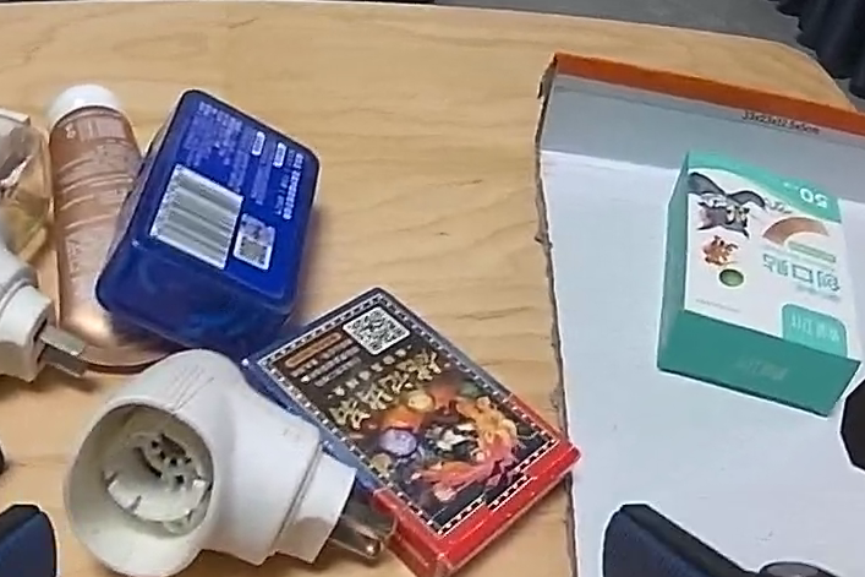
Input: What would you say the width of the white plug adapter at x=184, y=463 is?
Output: That'd be about 2.6 inches.
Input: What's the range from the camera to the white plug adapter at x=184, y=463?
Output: Looks like 9.2 inches.
